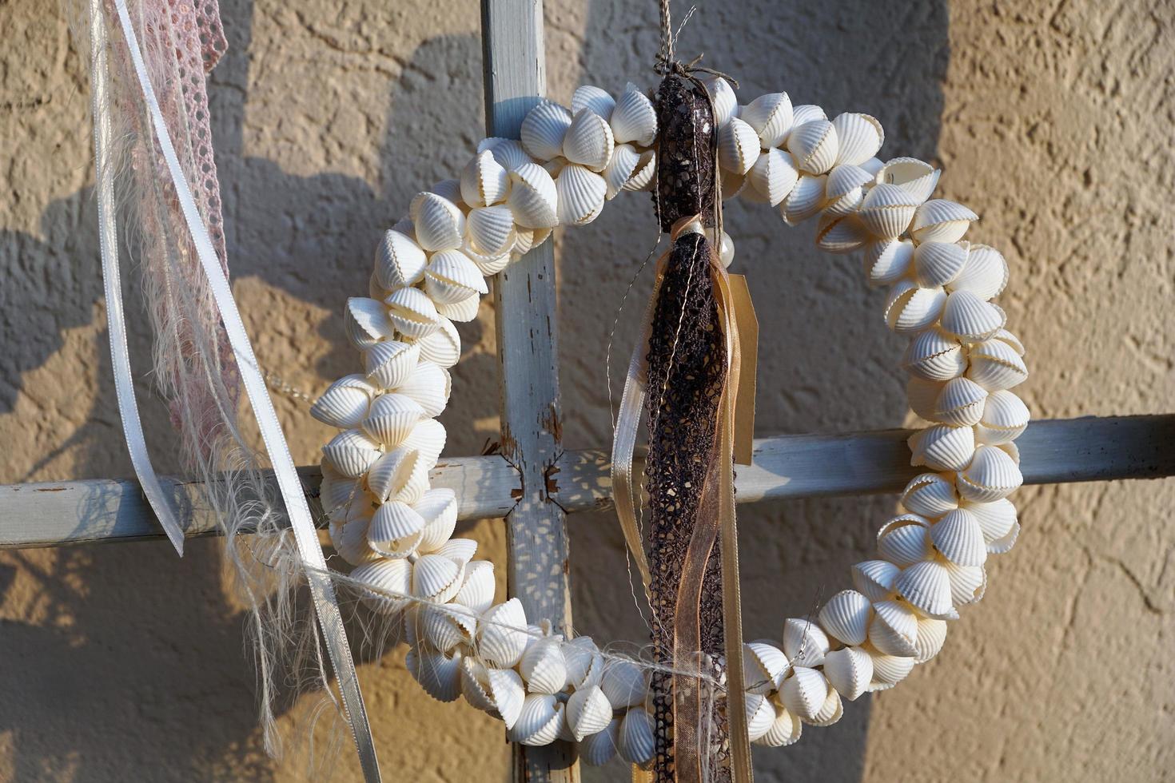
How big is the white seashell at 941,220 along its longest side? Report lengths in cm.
2.6
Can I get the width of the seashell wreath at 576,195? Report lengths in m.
0.258
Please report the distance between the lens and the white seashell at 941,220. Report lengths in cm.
55.4
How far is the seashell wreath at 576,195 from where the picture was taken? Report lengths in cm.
53.8
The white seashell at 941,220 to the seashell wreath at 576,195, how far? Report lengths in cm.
13.6
